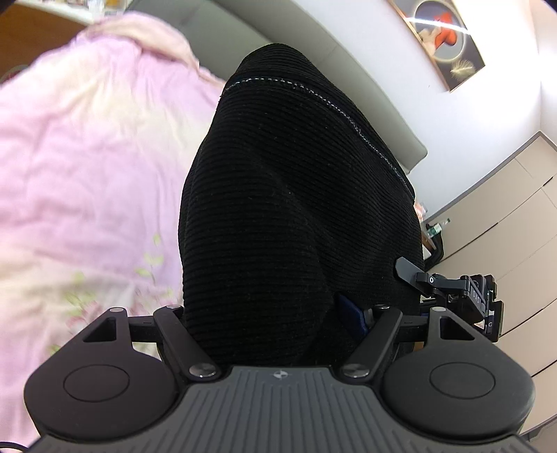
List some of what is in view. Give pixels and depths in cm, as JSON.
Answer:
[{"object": "pink floral bedspread", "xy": [87, 167], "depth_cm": 33.0}]

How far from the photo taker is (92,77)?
0.394 metres

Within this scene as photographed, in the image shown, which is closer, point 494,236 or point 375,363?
point 375,363

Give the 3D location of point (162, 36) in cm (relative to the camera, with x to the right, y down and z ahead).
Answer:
(-37.5, -62.6, 59.3)

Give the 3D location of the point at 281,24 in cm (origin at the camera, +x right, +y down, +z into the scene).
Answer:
(1.2, -93.1, 89.4)

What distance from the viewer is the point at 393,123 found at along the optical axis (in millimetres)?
1292

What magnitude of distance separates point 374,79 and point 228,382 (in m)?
1.536

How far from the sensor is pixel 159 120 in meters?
0.517

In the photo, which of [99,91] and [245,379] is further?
[99,91]

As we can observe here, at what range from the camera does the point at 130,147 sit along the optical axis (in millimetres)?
419

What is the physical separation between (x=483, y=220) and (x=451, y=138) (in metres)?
0.718

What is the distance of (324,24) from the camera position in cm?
97.3

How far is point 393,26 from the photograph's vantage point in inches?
37.49

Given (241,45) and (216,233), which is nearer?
(216,233)

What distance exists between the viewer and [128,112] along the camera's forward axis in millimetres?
456

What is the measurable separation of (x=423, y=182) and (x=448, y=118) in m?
0.546

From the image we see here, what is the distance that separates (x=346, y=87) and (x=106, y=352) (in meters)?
1.375

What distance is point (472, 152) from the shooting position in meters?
1.542
